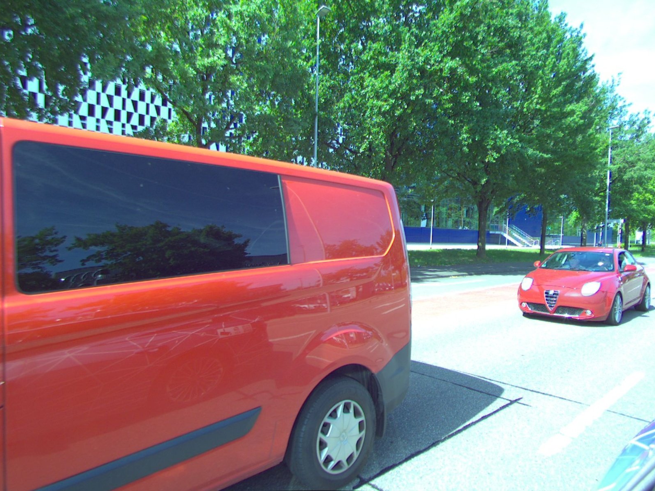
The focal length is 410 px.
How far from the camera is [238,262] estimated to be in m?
2.01

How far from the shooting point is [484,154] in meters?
17.3

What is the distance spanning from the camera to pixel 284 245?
223cm

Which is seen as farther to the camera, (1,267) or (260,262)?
(260,262)

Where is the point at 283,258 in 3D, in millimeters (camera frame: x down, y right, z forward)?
(66, -229, 2105)

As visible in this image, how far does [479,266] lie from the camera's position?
22699mm

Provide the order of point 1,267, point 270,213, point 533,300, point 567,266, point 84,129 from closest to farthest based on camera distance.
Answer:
1. point 1,267
2. point 84,129
3. point 270,213
4. point 533,300
5. point 567,266

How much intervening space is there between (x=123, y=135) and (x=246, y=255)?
77 centimetres

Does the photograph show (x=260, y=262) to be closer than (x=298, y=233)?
Yes

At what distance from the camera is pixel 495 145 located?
61.0 feet

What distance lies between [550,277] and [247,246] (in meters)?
7.67

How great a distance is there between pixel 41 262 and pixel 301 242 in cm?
128

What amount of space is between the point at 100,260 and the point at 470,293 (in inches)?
444

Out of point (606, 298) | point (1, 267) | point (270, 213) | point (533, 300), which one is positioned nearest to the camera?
point (1, 267)

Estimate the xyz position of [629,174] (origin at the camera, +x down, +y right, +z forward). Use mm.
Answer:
(-5783, 25503, 35076)

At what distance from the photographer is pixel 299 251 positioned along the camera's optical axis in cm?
231

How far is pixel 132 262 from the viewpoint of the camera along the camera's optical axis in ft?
5.87

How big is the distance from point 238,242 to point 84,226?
702 mm

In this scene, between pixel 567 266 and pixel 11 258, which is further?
pixel 567 266

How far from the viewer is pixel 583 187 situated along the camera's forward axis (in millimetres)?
30794

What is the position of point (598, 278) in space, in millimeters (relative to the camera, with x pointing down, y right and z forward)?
(584, 5058, 7745)

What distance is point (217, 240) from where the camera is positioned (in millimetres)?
2291

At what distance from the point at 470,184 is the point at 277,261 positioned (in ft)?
85.1
